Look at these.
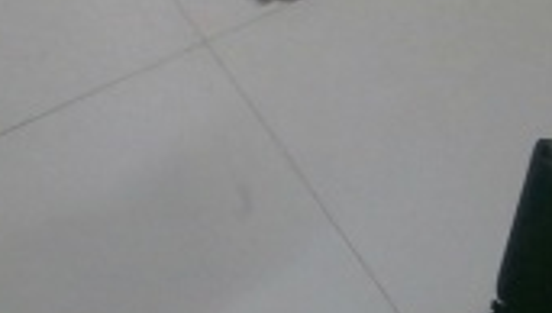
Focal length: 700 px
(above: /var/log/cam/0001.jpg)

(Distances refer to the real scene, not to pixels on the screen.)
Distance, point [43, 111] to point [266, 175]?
6.4 cm
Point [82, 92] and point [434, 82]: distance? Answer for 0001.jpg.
11.1 cm
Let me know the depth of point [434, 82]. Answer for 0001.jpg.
23.8 cm
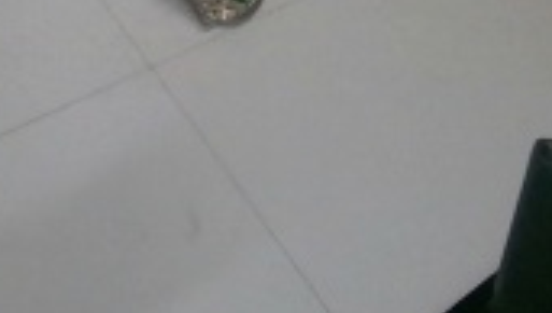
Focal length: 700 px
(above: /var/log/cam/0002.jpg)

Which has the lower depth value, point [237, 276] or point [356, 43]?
point [237, 276]
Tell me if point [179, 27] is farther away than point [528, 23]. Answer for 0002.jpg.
no
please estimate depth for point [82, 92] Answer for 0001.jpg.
19.2 cm
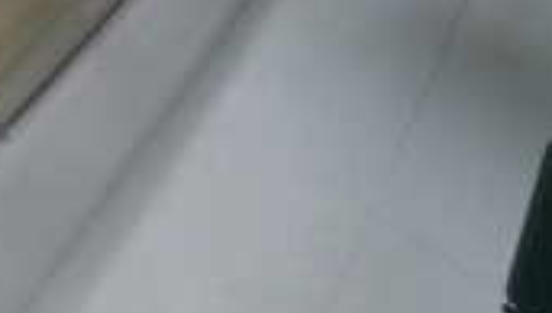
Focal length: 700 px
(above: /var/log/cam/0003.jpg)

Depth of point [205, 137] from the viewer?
29.1 cm
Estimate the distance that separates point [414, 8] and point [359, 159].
11.4 cm
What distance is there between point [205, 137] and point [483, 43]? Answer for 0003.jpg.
17.2 cm
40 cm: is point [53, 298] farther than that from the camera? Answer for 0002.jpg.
no
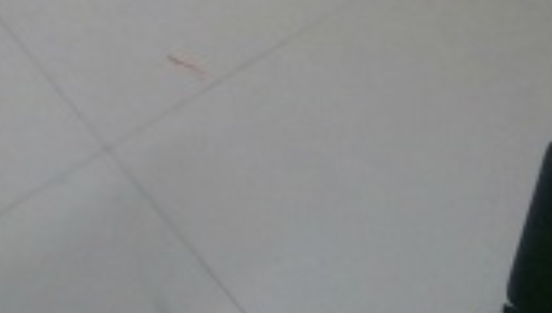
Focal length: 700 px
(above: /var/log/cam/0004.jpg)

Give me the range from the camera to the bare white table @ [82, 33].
21.6 cm
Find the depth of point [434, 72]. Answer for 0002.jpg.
26.4 cm
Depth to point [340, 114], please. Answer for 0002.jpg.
23.7 cm
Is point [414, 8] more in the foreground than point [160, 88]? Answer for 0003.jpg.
no
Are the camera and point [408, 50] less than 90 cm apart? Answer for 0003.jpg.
yes
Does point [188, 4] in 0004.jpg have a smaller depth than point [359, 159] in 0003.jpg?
yes
